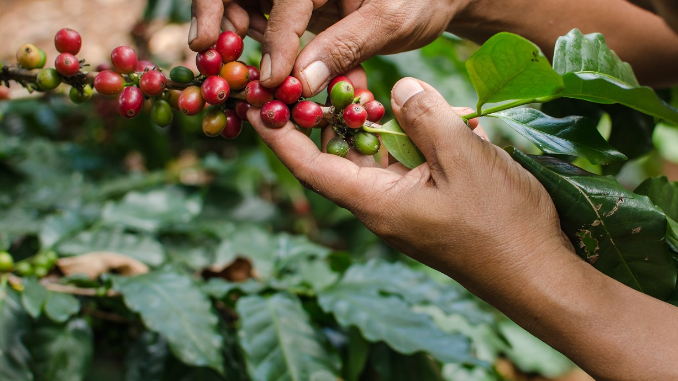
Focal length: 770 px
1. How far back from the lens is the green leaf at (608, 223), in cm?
37.1
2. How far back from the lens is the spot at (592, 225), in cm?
37.4
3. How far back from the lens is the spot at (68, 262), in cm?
51.7
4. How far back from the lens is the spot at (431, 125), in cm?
36.6
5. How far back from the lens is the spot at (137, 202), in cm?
60.1
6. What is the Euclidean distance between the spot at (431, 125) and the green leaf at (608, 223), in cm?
9.8
